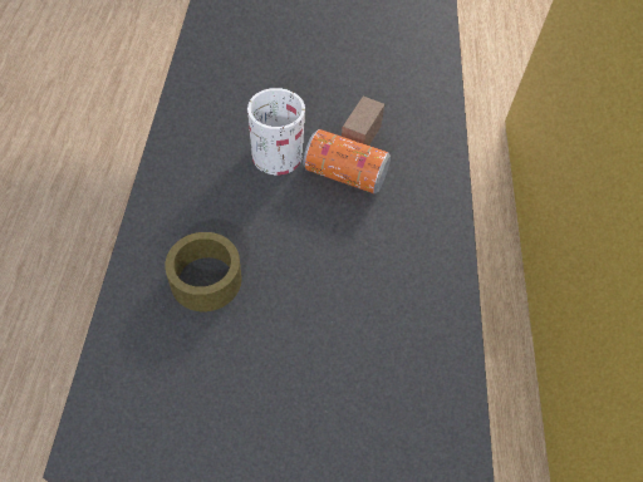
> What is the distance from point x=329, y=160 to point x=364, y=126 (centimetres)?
About 9.2 cm.
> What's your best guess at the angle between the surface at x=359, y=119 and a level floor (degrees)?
About 0 deg.
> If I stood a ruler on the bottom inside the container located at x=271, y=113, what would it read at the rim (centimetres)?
About 10.0 cm.
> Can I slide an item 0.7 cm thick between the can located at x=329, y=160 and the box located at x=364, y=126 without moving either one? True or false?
True.
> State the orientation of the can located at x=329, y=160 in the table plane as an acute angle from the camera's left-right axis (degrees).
About 23 deg.
